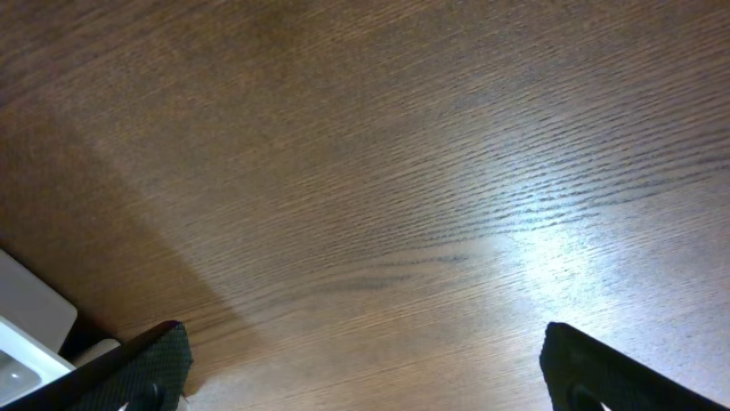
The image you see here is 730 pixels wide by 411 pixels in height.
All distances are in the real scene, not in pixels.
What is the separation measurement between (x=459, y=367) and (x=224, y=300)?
0.168m

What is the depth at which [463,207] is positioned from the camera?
0.203 m

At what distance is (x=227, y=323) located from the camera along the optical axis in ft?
0.788

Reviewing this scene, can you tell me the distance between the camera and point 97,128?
180mm

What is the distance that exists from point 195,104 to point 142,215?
0.240ft

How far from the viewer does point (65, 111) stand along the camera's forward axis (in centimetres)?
17.6

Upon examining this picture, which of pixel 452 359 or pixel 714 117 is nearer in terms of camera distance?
pixel 714 117

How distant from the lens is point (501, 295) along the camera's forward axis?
232 mm

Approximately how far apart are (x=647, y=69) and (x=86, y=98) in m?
0.264

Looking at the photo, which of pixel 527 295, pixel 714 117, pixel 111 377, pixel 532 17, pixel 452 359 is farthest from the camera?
pixel 452 359

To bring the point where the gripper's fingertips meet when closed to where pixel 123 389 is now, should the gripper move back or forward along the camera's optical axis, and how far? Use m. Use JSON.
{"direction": "back", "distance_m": 0.024}

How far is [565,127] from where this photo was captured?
183 millimetres

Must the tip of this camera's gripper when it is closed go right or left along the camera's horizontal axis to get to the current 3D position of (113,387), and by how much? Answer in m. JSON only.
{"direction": "left", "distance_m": 0.046}

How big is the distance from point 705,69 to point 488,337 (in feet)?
0.613

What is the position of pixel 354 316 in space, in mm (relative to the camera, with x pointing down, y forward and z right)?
(73, 239, -5)

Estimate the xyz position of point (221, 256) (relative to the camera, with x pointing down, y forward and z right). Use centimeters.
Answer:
(3.1, 21.6, -8.2)

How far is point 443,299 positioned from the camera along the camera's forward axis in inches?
9.17

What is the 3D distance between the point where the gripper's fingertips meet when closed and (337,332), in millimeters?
159

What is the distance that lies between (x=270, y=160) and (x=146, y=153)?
63mm

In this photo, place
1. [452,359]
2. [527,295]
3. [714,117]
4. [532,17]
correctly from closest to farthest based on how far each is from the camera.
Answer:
1. [532,17]
2. [714,117]
3. [527,295]
4. [452,359]

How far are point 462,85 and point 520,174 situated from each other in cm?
5.8

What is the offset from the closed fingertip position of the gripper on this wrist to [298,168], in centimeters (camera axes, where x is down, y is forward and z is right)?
(-5.3, 9.6, -3.2)

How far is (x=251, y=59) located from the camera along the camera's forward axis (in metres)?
0.166

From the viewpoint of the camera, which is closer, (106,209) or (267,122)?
(267,122)

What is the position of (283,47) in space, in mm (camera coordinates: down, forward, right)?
(-70, 164, -35)

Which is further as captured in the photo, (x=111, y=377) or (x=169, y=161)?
(x=169, y=161)

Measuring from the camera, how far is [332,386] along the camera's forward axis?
0.270 m
